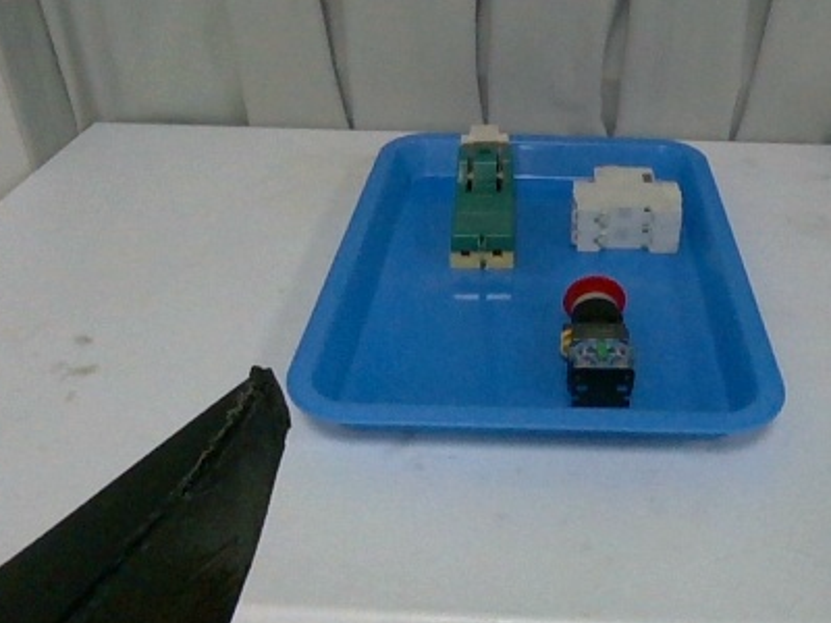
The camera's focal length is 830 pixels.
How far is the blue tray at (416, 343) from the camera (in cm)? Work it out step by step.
Physical span ≈ 25.9 cm
Opposite edges: (327, 281), (750, 289)
Span in the image = √((750 − 327)² + (289 − 281)²) = 423 px
Depth = focal length × physical span ÷ span in the image = 830 × 25.9 ÷ 423 = 50.8 cm
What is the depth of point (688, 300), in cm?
54.7
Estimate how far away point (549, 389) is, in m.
0.47
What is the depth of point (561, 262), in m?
0.58
